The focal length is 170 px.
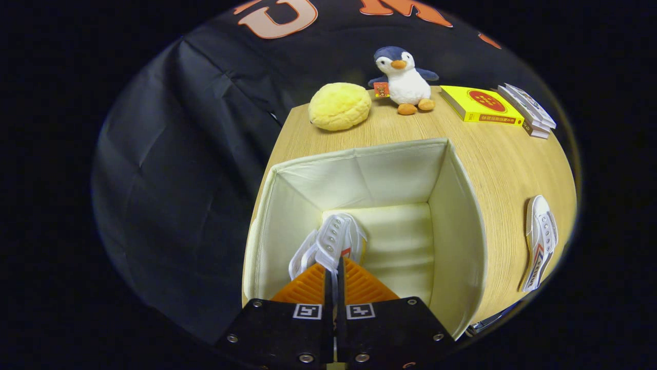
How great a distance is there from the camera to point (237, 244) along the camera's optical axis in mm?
634

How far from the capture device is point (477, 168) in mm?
242

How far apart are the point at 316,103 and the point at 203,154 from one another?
54.6cm

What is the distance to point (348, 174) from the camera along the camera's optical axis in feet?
0.599

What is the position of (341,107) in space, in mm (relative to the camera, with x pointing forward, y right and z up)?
(324, 14, 209)

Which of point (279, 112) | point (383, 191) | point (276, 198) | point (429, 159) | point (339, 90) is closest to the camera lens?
point (429, 159)

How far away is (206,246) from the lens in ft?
1.630

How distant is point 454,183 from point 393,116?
1.060ft

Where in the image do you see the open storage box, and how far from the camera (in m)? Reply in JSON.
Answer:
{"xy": [462, 226], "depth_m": 0.117}

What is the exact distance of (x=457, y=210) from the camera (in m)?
0.128

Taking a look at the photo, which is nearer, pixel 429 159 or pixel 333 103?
pixel 429 159

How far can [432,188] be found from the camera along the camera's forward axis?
200 millimetres

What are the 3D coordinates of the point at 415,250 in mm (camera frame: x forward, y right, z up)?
(217, 120, -99)

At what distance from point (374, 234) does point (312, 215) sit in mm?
103

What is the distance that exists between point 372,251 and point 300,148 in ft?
1.136

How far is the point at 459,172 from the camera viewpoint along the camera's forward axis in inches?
4.58

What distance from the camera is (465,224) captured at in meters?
0.110

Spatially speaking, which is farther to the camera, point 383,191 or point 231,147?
point 231,147

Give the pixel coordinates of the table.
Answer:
(493, 154)
